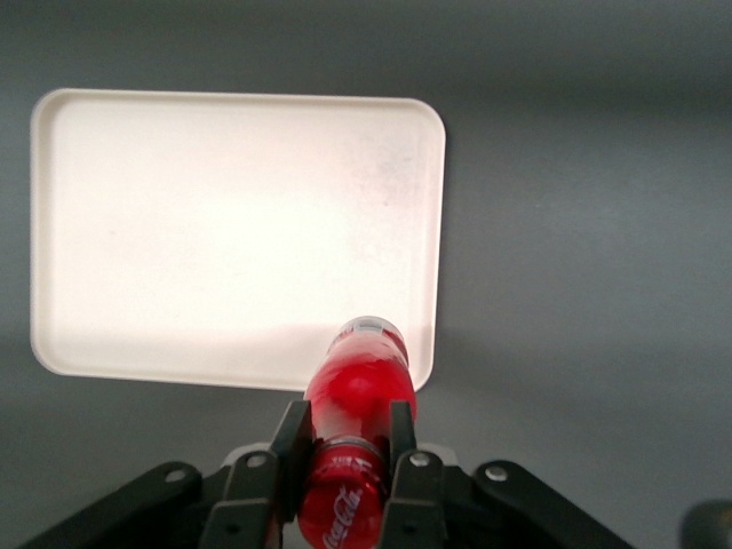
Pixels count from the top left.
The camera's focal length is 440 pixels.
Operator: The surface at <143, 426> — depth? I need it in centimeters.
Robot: Roughly 42.2 cm from the viewpoint.
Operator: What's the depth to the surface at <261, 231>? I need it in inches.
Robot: Around 16.0 in.
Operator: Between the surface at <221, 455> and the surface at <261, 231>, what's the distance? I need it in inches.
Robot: Somewhere around 8.6 in.
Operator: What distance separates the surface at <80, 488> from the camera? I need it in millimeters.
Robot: 428 mm, roughly.
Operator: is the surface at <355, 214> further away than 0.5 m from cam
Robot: no
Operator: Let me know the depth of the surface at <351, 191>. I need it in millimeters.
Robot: Estimated at 402 mm.
